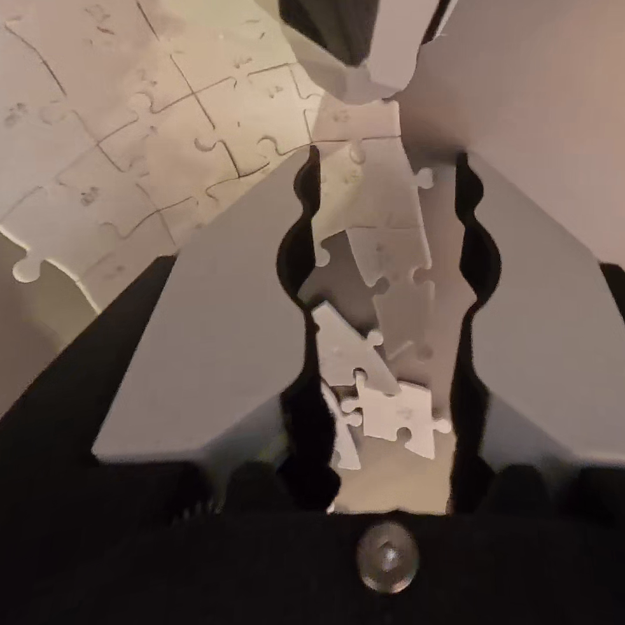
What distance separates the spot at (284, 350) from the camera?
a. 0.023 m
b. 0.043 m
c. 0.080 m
c
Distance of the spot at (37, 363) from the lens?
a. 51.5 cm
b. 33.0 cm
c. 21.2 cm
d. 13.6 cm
c
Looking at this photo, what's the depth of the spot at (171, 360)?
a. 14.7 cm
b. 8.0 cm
b
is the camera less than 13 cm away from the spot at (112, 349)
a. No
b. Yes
b
